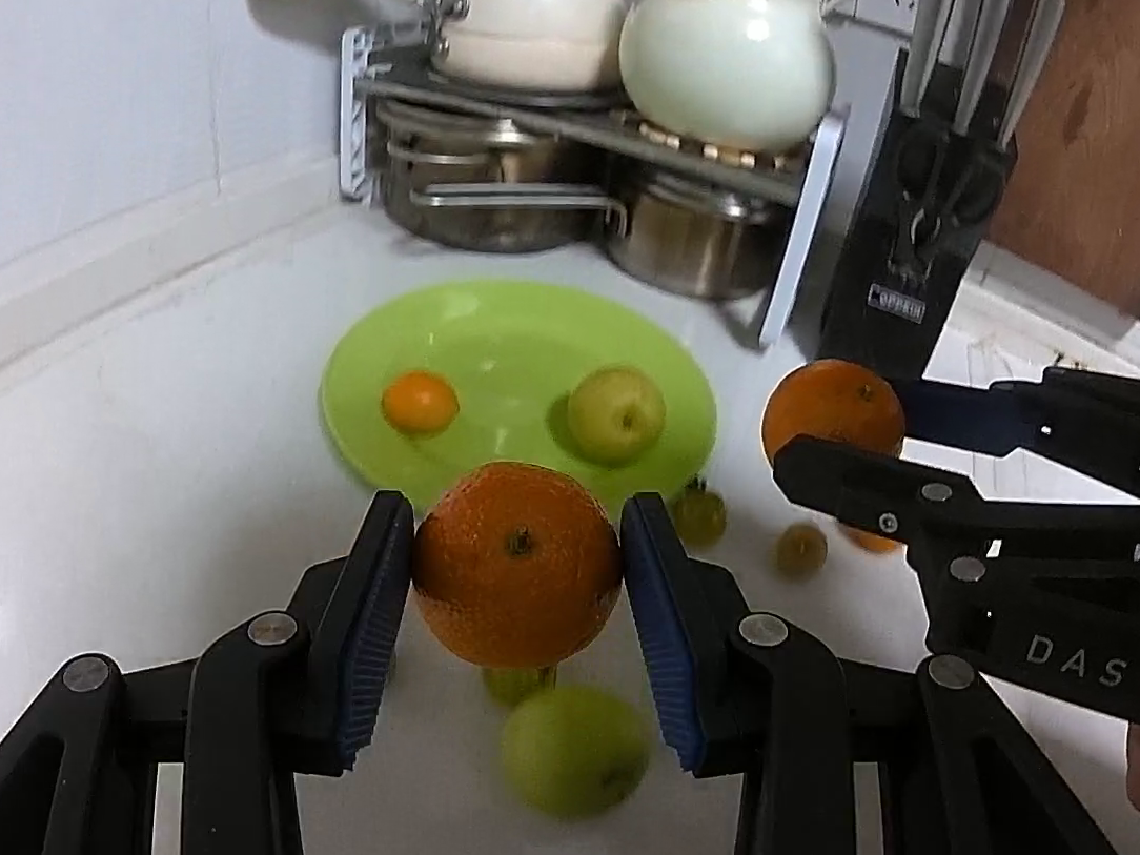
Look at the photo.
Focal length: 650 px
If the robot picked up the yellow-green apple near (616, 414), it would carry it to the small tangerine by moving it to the left in the frame.
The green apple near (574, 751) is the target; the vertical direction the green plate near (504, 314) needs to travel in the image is down.
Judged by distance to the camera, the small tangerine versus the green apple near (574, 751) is farther.
